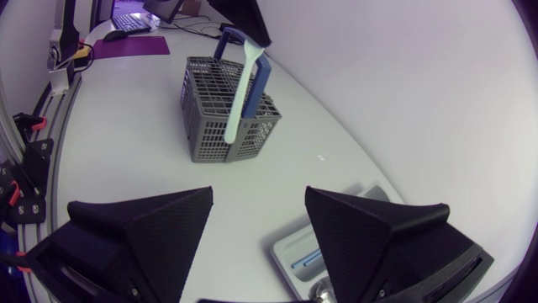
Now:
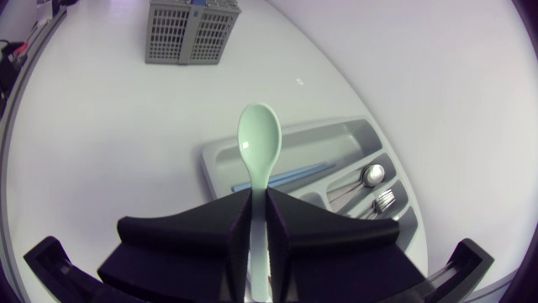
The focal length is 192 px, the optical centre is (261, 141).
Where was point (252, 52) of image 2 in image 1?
[279, 133]
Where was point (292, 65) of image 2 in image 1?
[312, 138]
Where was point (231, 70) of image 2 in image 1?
[268, 159]
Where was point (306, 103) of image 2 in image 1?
[330, 178]
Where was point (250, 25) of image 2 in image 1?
hidden
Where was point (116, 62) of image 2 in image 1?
[163, 160]
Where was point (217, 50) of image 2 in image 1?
[258, 147]
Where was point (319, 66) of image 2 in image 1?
[332, 131]
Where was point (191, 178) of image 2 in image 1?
[263, 265]
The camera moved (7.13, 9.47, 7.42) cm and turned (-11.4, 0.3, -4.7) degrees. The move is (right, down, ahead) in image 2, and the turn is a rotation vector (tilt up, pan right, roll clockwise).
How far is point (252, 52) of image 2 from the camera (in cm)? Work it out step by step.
Match in image 1: (279, 133)
Lens distortion: too large to triangulate
Depth by eye ≈ 42.0 cm
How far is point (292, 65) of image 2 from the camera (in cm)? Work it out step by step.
Match in image 1: (312, 138)
Lens distortion: too large to triangulate
Depth by eye ≈ 46.9 cm
